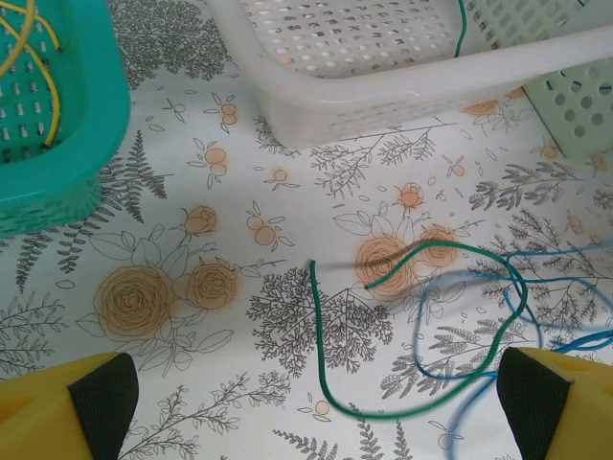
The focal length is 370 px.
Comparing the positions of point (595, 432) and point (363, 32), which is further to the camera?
point (363, 32)

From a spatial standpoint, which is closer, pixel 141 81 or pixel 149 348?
pixel 149 348

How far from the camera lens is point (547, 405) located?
0.248 ft

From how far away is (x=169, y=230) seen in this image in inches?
8.50

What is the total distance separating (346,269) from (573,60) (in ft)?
0.518

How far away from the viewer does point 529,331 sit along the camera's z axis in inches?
9.50

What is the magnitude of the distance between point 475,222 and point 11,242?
0.929 feet

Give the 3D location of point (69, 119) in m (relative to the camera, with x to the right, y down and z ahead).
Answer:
(-0.143, -0.066, 0.220)

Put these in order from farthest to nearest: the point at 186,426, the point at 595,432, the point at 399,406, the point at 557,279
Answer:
the point at 557,279 → the point at 399,406 → the point at 186,426 → the point at 595,432

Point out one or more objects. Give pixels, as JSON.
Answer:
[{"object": "green cable", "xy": [319, 335]}]

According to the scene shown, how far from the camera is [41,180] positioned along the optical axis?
0.109 meters

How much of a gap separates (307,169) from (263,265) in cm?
7.2

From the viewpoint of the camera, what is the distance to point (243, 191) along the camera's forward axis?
0.766ft

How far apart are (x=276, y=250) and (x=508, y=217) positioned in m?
0.170

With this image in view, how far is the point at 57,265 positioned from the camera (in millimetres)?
198

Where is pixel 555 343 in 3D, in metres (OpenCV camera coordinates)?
(0.160, 0.074, 0.242)

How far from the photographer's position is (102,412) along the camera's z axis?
81mm

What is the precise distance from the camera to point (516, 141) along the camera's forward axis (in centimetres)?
29.4
